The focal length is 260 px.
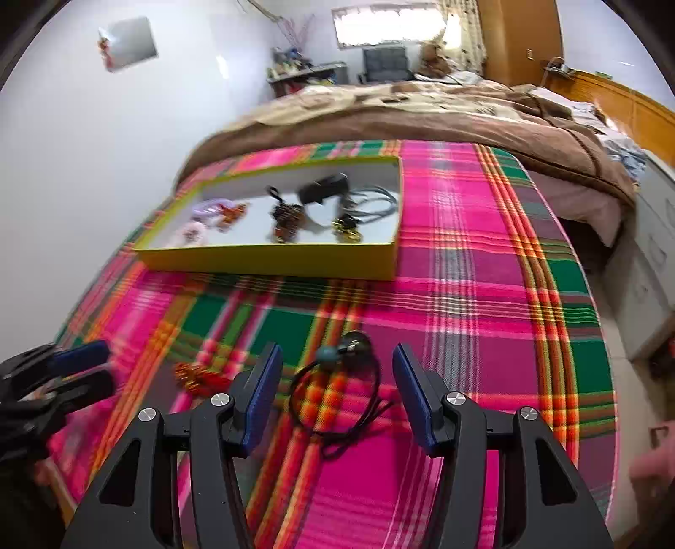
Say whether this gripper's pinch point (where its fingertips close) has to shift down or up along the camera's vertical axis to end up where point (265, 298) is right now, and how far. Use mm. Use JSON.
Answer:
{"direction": "up", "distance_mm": 25}

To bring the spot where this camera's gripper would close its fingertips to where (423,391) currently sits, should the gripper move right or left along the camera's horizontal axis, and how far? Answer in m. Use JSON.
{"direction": "right", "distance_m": 0.029}

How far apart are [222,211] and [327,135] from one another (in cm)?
54.2

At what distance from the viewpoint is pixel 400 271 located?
181mm

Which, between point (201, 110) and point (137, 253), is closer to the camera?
point (137, 253)

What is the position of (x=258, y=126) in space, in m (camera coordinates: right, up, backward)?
(-0.276, 0.560, -0.779)

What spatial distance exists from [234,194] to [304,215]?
0.456 feet

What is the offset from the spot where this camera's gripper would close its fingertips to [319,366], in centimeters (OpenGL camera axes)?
(-1.0, -1.0, -1.0)

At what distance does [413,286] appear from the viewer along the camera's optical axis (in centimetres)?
17.0

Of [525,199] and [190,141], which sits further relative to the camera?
[190,141]

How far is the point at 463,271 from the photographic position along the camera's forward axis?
0.169m

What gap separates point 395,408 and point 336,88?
189.5 cm

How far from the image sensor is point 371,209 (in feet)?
0.778

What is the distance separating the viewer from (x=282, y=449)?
113 millimetres

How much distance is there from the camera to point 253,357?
0.507ft

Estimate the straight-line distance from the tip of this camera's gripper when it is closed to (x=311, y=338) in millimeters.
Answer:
32

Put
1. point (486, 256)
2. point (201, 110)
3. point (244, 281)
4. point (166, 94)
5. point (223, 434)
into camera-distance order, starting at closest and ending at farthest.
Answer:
point (223, 434) < point (486, 256) < point (244, 281) < point (166, 94) < point (201, 110)

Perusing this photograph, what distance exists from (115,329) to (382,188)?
32.2 centimetres

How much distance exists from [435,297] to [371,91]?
1.359 meters

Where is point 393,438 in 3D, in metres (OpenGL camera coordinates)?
(0.028, -0.076, -0.109)

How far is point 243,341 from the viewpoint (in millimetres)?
164

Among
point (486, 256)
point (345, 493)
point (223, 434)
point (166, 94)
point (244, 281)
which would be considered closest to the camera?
point (223, 434)

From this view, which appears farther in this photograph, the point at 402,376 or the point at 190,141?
the point at 190,141

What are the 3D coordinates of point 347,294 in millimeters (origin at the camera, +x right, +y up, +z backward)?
(8, -8, -175)

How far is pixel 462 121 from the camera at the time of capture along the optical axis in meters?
0.611

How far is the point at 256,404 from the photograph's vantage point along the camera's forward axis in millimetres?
78

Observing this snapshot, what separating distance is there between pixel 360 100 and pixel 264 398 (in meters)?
1.137
